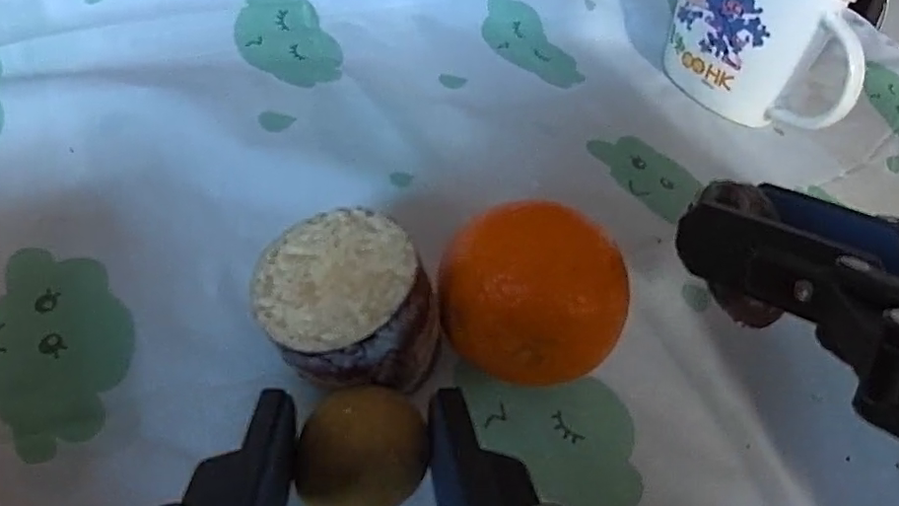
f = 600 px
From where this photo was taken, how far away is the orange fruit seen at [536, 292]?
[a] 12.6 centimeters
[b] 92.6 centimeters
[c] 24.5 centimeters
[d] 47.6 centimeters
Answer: a
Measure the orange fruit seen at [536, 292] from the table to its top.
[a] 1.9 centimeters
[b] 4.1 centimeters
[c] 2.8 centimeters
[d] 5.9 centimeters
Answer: b
